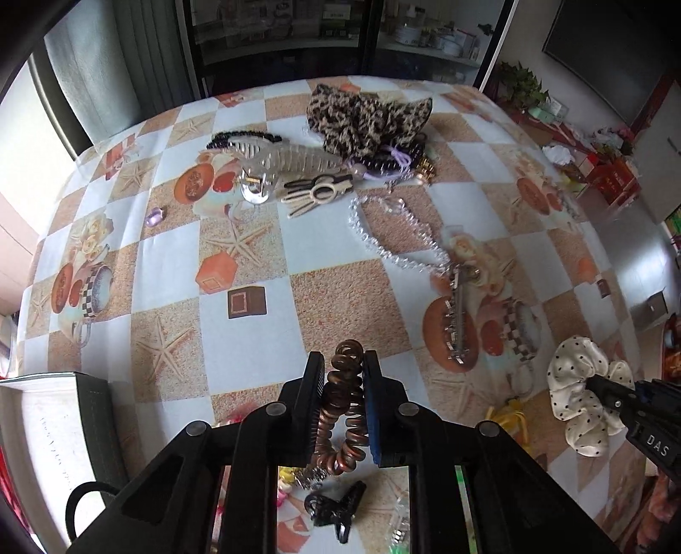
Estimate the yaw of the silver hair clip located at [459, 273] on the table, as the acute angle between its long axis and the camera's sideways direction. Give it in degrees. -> 70
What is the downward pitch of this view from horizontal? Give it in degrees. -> 64
